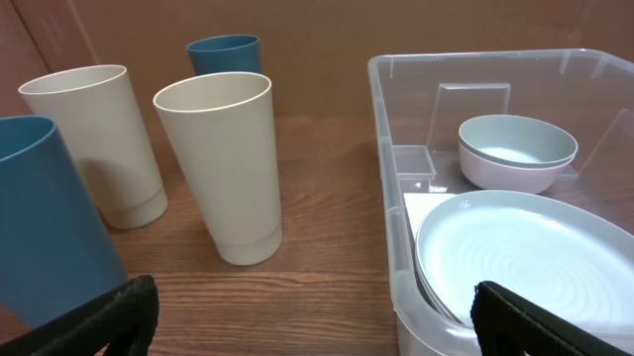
As the picture shows it, must the blue cup located at (62, 268) be moved right or left so that it lines up with the unmoving gripper? Return JSON.

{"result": "right"}

Toward which side of the frame must the beige cup located at (205, 113) be moved to get to the blue cup located at (62, 268)? Say left or right. Return JSON.

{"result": "left"}

Picture-wise, does getting the blue cup located at (62, 268) to the beige cup located at (205, 113) require moving it down or up? Return JSON.

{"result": "up"}

